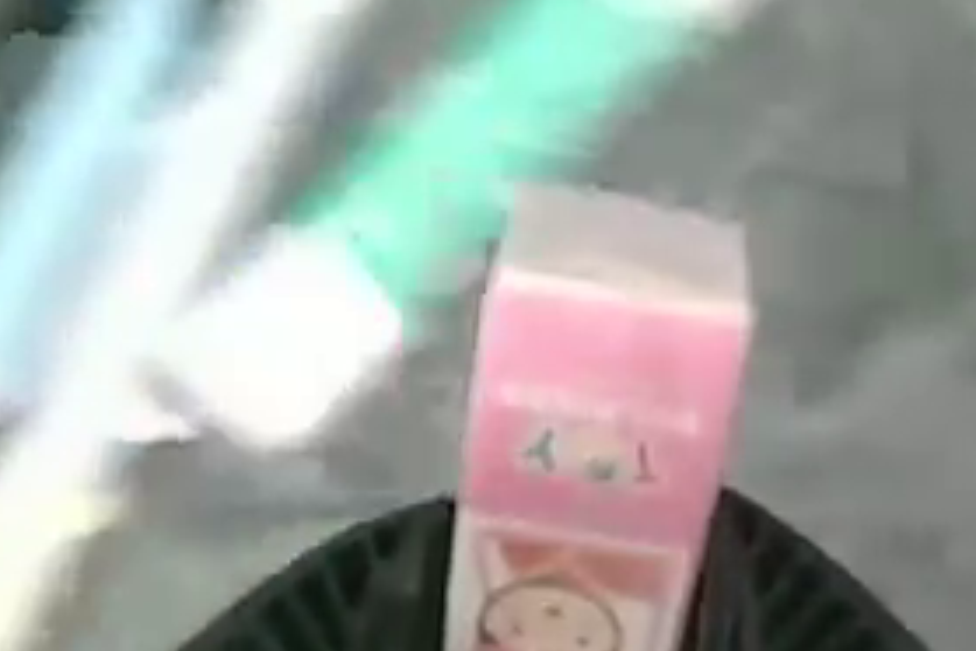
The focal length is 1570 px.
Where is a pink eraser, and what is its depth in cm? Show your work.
Location: (599, 365)
Endpoints: (450, 577), (684, 616)
Size in the image = √((684 − 450)² + (616 − 577)²) = 237 px
Actual size ≈ 1.8 cm
Distance from the camera = focal length × actual size ÷ size in the image = 1570 × 1.8 ÷ 237 = 11.9 cm
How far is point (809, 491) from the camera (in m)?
0.205
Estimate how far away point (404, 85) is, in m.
0.199
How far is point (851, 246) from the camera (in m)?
0.203
